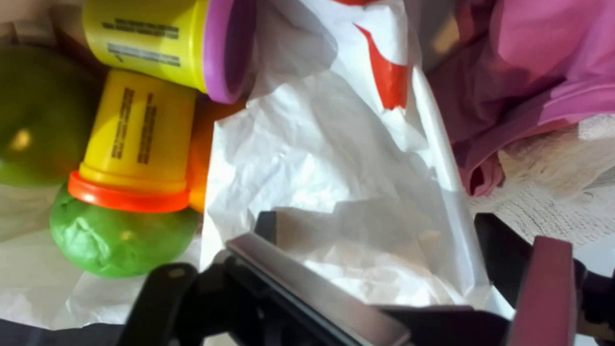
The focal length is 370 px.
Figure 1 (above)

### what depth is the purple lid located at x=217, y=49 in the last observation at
13 cm.

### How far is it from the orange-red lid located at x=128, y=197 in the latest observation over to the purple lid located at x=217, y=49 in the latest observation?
7 cm.

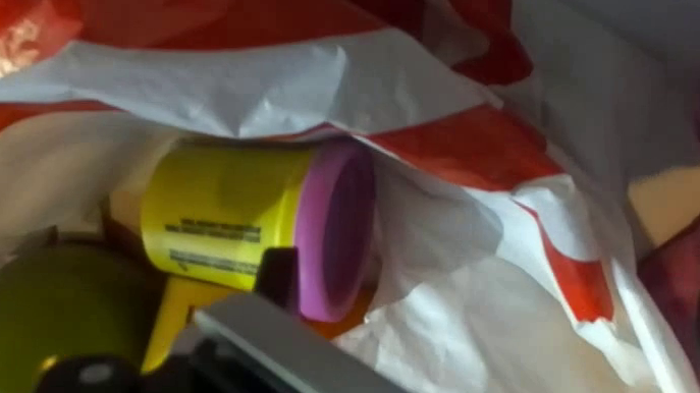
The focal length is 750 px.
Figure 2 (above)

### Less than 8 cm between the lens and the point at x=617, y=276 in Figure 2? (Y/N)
N.

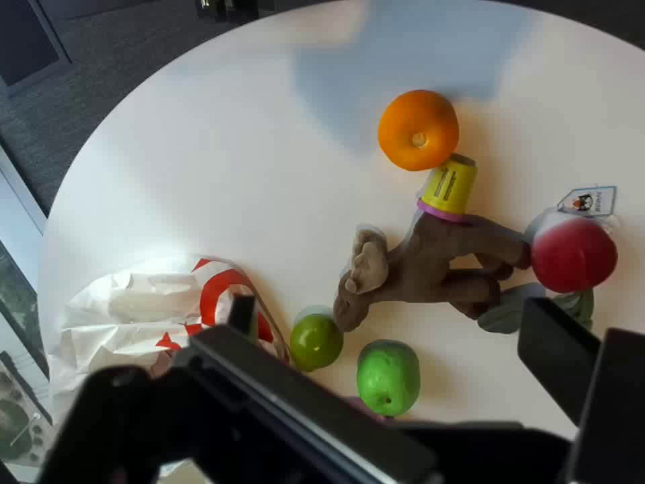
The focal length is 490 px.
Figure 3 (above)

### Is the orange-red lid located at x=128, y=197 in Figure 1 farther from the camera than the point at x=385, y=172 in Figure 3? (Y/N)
N.

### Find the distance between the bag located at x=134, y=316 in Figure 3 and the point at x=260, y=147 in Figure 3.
26 cm.

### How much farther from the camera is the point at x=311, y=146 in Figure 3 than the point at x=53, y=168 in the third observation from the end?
38 cm.

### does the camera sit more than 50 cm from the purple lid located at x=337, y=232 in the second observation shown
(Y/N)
N.

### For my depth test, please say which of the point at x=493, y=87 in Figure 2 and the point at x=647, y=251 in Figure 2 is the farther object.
The point at x=647, y=251 in Figure 2.

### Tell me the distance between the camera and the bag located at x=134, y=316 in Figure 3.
61 cm.

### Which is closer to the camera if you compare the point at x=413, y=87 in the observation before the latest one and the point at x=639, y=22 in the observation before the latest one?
The point at x=413, y=87 in the observation before the latest one.

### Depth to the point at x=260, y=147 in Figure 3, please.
55 cm.

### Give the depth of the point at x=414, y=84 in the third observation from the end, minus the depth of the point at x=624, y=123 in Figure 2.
-5 cm.

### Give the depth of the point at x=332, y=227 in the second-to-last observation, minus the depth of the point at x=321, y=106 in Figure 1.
4 cm.

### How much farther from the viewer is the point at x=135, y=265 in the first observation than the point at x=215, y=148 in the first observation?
5 cm.

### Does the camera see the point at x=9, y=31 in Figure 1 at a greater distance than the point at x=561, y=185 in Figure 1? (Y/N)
N.

